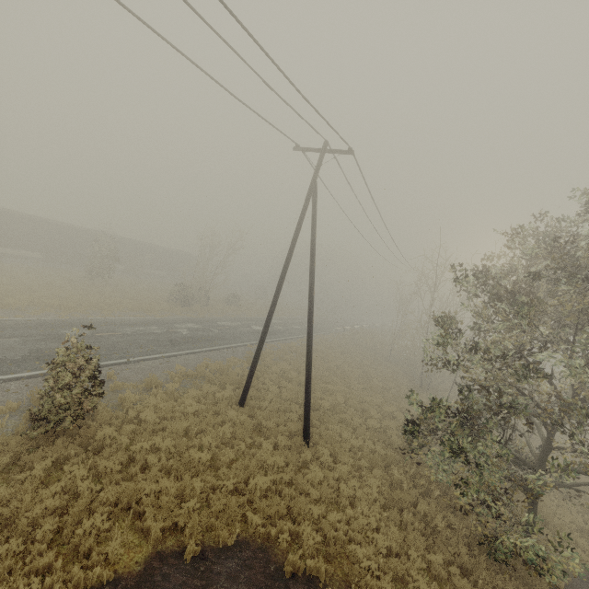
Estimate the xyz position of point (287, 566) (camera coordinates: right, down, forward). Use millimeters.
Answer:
(-158, 6230, 6746)

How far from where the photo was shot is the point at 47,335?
599 inches

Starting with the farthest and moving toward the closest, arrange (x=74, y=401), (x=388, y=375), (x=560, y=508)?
(x=388, y=375) → (x=560, y=508) → (x=74, y=401)

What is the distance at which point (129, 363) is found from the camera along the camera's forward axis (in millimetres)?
15047

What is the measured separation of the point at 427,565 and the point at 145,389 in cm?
1173

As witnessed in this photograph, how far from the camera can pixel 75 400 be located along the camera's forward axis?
8711 millimetres

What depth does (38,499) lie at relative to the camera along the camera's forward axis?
21.2 feet

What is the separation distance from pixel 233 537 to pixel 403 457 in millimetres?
8785

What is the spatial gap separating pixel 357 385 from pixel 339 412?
544cm

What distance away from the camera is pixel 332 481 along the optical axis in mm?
9977

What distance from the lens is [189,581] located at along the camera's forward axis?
6223mm

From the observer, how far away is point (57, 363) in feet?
25.5

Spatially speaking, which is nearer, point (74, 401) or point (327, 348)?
point (74, 401)

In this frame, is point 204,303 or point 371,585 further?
point 204,303

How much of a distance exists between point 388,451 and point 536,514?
527 cm

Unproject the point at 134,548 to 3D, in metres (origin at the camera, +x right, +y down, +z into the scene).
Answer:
(-3.51, 5.59, 6.47)

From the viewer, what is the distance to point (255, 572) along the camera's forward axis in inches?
265

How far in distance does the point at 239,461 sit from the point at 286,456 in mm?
1871

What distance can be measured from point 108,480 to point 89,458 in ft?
4.47

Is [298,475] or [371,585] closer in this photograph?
[371,585]

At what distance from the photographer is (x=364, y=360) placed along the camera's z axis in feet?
97.3

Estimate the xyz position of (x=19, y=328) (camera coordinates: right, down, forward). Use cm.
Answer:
(-1426, 174, 1529)

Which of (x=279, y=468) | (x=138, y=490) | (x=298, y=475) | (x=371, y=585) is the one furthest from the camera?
(x=279, y=468)
